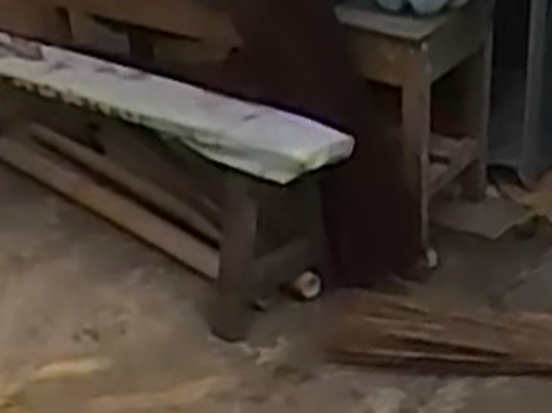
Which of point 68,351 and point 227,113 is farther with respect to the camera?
point 68,351

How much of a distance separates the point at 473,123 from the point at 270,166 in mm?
585

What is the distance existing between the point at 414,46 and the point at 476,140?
0.424 metres

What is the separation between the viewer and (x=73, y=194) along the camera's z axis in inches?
113.25

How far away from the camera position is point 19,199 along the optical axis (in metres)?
2.816

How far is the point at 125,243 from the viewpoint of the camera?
257.3 cm

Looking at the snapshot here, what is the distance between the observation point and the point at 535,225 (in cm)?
261.0

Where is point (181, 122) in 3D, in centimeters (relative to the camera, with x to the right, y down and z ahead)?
(-18.0, -16.1, 226.2)

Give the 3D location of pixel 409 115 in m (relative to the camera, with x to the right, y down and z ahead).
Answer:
(0.272, -0.186, 2.341)

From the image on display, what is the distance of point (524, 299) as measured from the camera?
2.337 meters

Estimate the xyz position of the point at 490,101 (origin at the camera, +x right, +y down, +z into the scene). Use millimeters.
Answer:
(461, -226, 2459)

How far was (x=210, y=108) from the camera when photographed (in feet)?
7.357

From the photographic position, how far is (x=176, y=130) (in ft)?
7.476

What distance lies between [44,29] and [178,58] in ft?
1.325

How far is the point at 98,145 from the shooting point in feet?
8.938

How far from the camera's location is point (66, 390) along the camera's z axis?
2.142 meters

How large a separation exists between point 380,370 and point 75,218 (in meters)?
0.901

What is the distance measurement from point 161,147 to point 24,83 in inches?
18.87

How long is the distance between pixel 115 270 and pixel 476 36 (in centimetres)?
90.1
